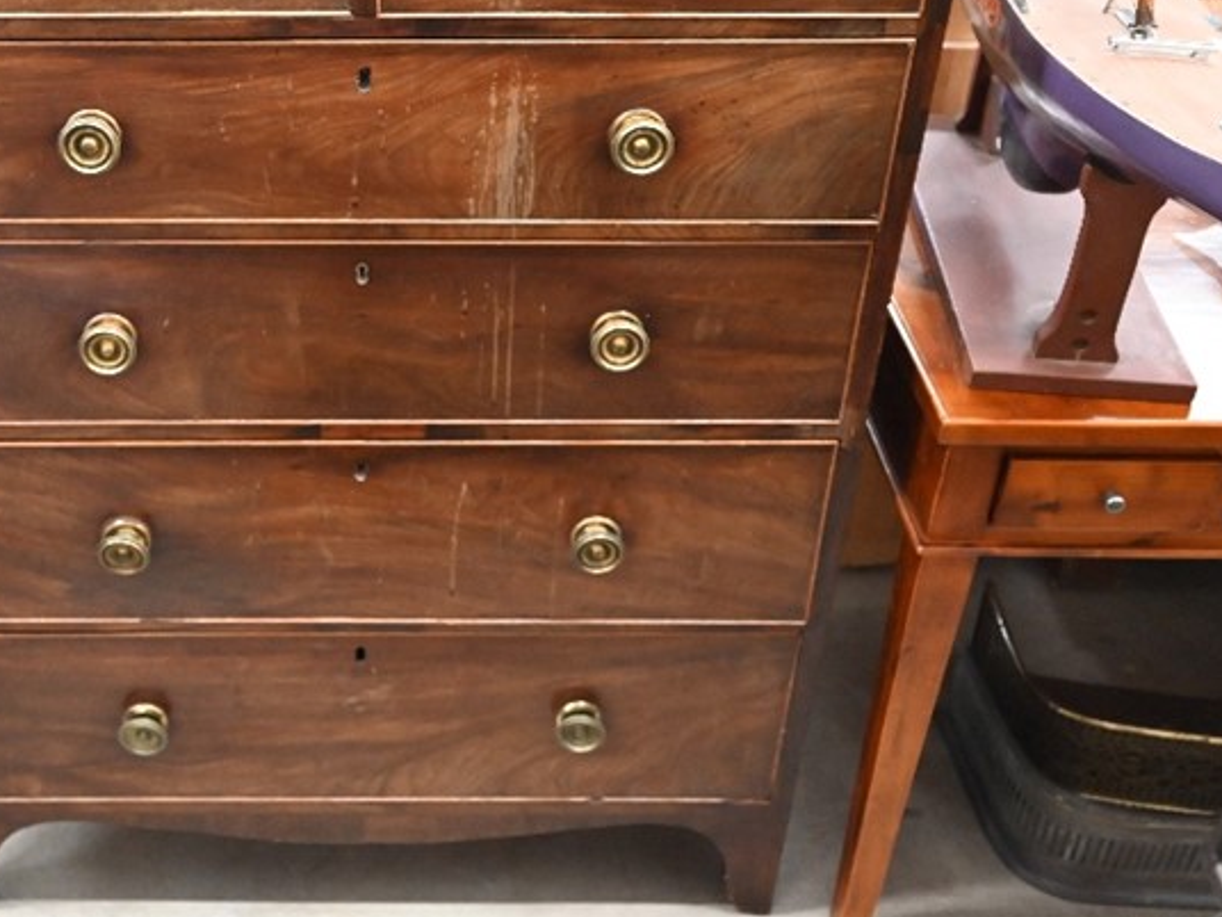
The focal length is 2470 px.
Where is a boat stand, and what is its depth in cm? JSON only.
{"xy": [1024, 286], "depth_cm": 258.1}
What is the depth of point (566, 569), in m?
2.626
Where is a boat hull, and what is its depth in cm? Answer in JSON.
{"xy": [1125, 85], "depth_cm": 233.5}
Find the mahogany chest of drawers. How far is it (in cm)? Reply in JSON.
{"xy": [359, 215], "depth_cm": 237.1}
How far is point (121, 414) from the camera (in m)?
2.515
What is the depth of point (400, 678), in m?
2.720
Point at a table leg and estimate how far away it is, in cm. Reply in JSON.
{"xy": [899, 726], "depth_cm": 270.5}
